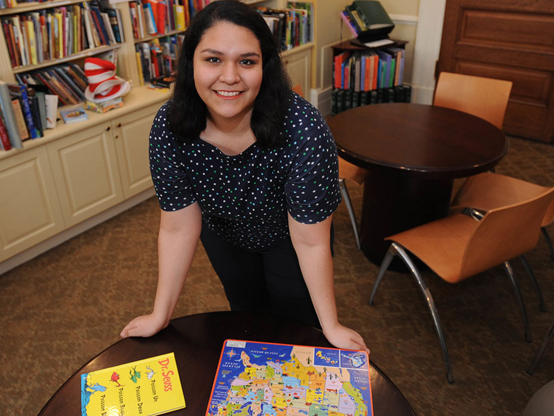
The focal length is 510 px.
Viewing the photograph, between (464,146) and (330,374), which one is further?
(464,146)

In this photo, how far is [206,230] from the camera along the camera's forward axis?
63.3 inches

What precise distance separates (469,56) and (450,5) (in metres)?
0.44

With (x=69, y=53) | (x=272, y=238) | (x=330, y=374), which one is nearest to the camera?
(x=330, y=374)

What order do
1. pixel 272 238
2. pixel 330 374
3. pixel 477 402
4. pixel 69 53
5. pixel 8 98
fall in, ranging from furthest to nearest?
pixel 69 53 > pixel 8 98 > pixel 477 402 > pixel 272 238 > pixel 330 374

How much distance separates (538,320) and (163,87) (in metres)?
2.50

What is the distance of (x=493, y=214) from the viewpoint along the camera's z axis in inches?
67.4

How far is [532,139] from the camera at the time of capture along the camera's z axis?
4.15 meters

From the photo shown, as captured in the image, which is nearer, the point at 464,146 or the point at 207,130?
the point at 207,130

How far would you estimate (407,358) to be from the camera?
2.20 m

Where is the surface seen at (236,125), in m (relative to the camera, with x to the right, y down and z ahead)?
(-0.10, -0.21, 1.27)

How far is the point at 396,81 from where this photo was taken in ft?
13.8

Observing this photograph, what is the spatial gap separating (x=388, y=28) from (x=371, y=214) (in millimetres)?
2123

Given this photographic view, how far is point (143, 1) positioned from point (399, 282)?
237cm

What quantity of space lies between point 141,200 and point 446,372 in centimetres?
220

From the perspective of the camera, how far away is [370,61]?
4.05 m

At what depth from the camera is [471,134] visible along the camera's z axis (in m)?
2.47

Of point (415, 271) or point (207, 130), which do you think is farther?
point (415, 271)

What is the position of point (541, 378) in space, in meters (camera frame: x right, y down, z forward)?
(1.06, 0.68, 2.10)

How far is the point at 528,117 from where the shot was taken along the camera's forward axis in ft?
13.5

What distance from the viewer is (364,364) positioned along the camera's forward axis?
1.23 metres

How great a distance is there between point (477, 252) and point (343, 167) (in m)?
1.10

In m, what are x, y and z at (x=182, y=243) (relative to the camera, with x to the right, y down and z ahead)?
(-0.26, 0.10, 1.40)
